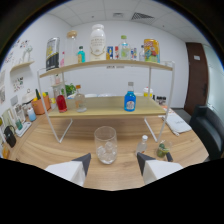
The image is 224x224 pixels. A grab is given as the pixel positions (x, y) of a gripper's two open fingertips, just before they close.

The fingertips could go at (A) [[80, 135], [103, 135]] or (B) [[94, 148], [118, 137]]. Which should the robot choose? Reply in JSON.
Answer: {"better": "B", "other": "finger_hits_object"}

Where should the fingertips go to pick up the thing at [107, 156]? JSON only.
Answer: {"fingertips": [[91, 141], [119, 139]]}

